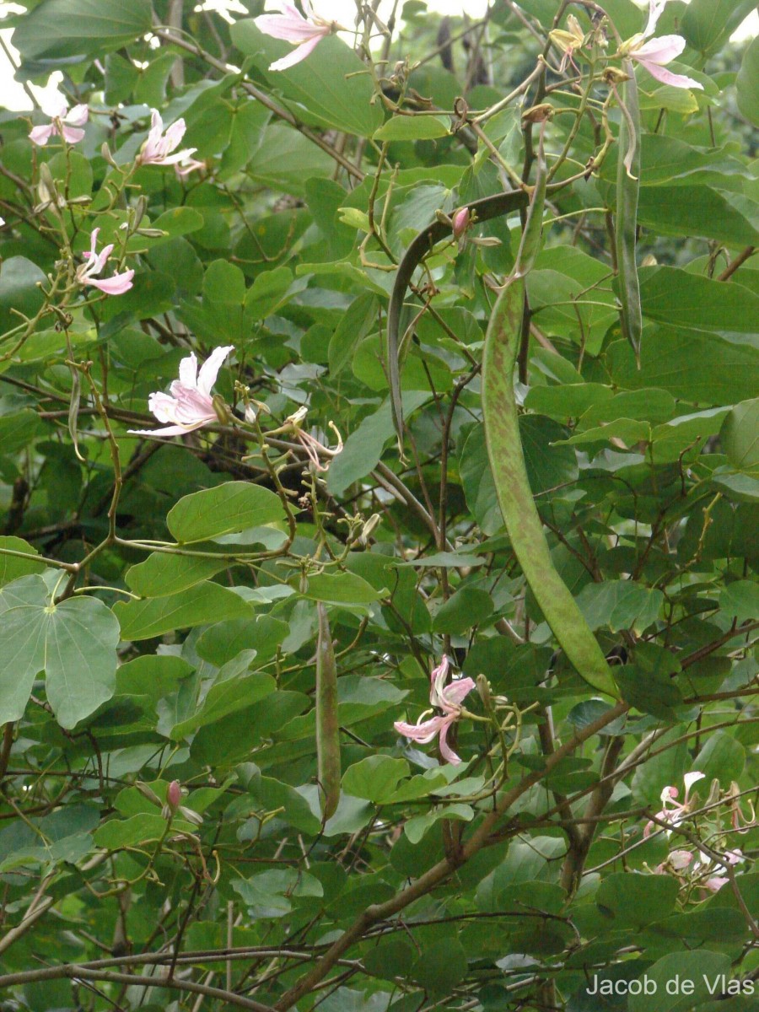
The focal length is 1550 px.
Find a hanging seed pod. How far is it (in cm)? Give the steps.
Location: (325, 717)
Edge pixels: (320, 601), (330, 815)
Size in the image = sqrt((330 - 320)**2 + (815 - 601)**2) = 214 px
Real size ~ 10.9 cm
Depth = focal length * real size / size in the image = 1550 * 10.9 / 214 = 78.9 cm
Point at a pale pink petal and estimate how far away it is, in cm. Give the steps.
Location: (166, 430)
Edge pixels: (127, 431), (199, 427)
Size in the image = sqrt((199 - 127)**2 + (431 - 427)**2) = 72 px
Real size ~ 3.7 cm
Depth = focal length * real size / size in the image = 1550 * 3.7 / 72 = 79.7 cm
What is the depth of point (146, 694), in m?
0.880
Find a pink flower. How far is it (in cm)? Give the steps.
Location: (444, 703)
Edge pixels: (425, 744), (449, 662)
Size in the image = sqrt((449 - 425)**2 + (744 - 662)**2) = 85 px
Real size ~ 4.6 cm
Depth = focal length * real size / size in the image = 1550 * 4.6 / 85 = 83.9 cm
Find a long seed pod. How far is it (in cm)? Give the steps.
Location: (515, 465)
Edge pixels: (540, 148), (588, 683)
Size in the image = sqrt((588 - 540)**2 + (683 - 148)**2) = 537 px
Real size ~ 23.7 cm
Depth = focal length * real size / size in the image = 1550 * 23.7 / 537 = 68.4 cm
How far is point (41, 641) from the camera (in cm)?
78.4
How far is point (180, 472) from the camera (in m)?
1.145
